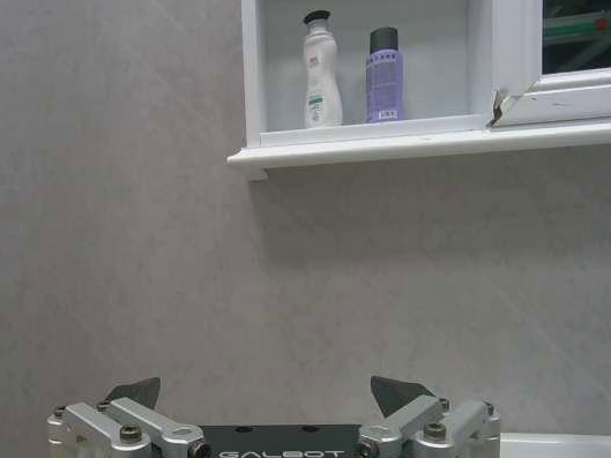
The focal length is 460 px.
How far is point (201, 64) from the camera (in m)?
0.673
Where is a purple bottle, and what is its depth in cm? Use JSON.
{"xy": [386, 59], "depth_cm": 54.9}
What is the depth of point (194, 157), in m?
0.686
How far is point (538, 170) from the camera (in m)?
0.589
